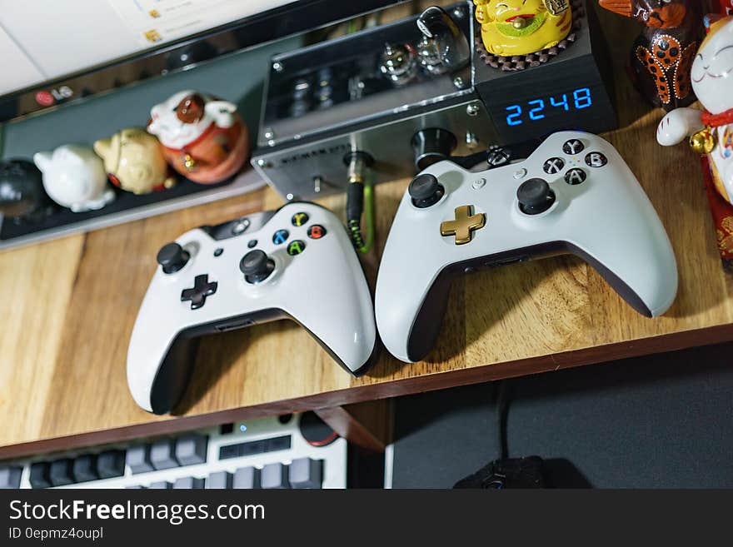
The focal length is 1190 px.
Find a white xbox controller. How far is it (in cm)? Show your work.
Pixel: (520, 229)
Edge pixels: (380, 266), (650, 204)
Apparent size = sqrt((650 - 380)^2 + (266 - 204)^2) = 277 px
Physical size: about 14.4 cm
Distance from the camera = focal length * physical size / apparent size = 1190 * 14.4 / 277 = 61.9 cm
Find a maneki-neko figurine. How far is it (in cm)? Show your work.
Pixel: (201, 136)
Edge pixels: (157, 104), (241, 166)
Apparent size = sqrt((241 - 157)^2 + (166 - 104)^2) = 104 px
Physical size: about 6.5 cm
Distance from the camera = focal length * physical size / apparent size = 1190 * 6.5 / 104 = 74.4 cm
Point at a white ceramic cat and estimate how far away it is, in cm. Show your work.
Pixel: (75, 177)
Edge pixels: (37, 152), (108, 202)
Apparent size = sqrt((108 - 37)^2 + (202 - 152)^2) = 87 px
Physical size: about 5.7 cm
Distance from the camera = focal length * physical size / apparent size = 1190 * 5.7 / 87 = 78.0 cm
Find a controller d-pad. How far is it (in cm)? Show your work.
Pixel: (463, 224)
Edge pixels: (442, 236), (484, 213)
Apparent size = sqrt((484 - 442)^2 + (236 - 213)^2) = 48 px
Physical size: about 2.5 cm
Distance from the camera = focal length * physical size / apparent size = 1190 * 2.5 / 48 = 62.0 cm
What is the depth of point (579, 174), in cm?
61.0
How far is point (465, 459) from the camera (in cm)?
73.8
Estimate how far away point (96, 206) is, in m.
0.804
